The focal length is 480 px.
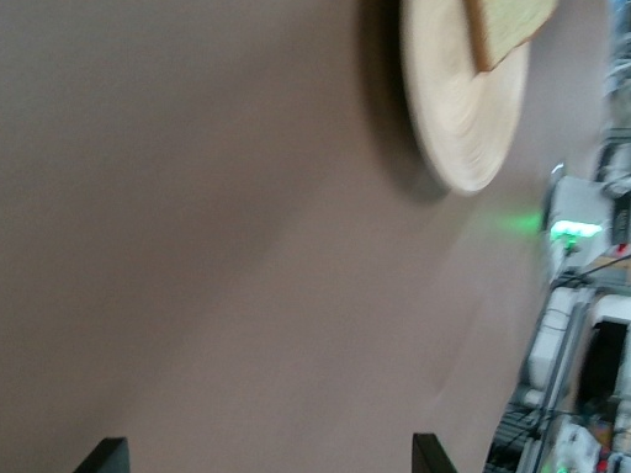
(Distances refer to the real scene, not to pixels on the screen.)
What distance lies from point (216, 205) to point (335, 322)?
0.542 ft

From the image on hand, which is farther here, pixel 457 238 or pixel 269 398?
pixel 457 238

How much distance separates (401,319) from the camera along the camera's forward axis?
0.501m

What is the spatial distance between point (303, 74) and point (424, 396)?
412 mm

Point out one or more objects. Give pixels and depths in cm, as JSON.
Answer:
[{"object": "plate", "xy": [460, 99], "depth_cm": 51.4}]

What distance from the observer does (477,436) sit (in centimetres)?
78.3

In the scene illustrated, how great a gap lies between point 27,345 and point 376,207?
0.303 m

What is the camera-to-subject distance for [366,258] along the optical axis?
0.431m

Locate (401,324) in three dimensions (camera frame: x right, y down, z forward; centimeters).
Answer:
(9.0, 9.3, 50.3)

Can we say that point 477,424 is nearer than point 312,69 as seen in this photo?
No

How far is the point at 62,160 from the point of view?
21.0cm

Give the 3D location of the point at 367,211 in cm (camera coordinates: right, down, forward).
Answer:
(4.6, -2.2, 42.4)

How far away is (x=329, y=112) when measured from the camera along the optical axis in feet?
1.200

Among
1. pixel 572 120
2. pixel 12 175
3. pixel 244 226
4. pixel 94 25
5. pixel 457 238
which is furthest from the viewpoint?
pixel 572 120

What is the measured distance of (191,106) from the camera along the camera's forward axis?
0.264 m

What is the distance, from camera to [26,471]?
20.5 centimetres

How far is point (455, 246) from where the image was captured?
608 millimetres

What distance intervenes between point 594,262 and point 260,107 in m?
0.924
